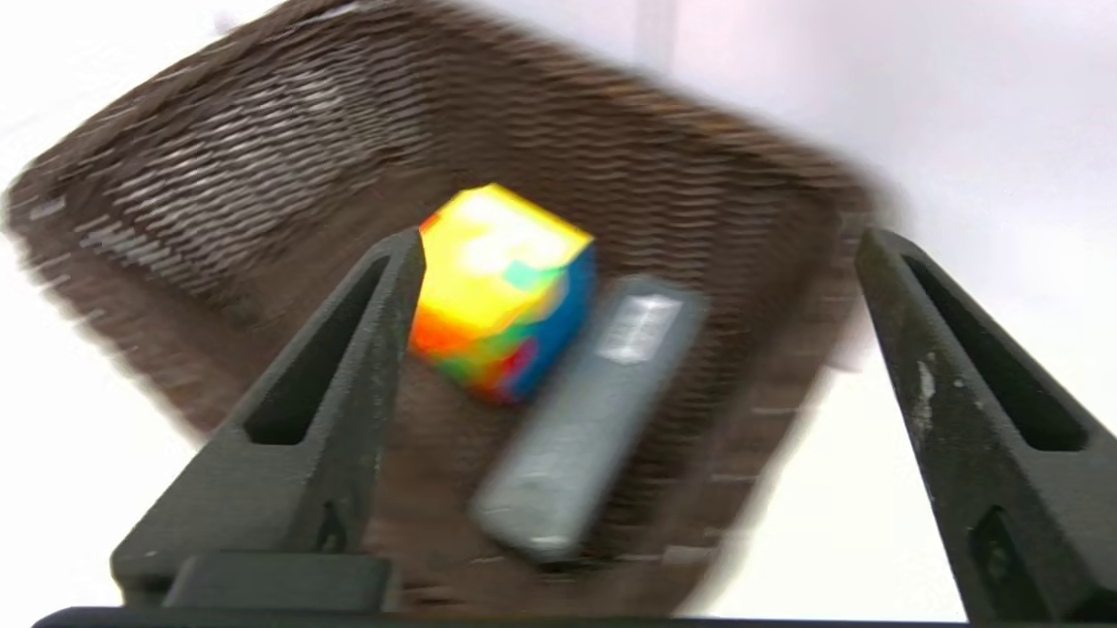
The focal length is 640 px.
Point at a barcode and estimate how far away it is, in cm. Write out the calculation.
Position in the image: (645, 314)
Opposite edges: (616, 316), (660, 339)
Apparent size = sqrt((660 - 616)^2 + (339 - 316)^2) = 50 px
Real size ≈ 2.2 cm
Distance from the camera = focal length * real size / apparent size = 640 * 2.2 / 50 = 28.2 cm
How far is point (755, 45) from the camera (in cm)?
24.0
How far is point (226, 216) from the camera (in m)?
0.320
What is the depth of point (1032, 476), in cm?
6.8
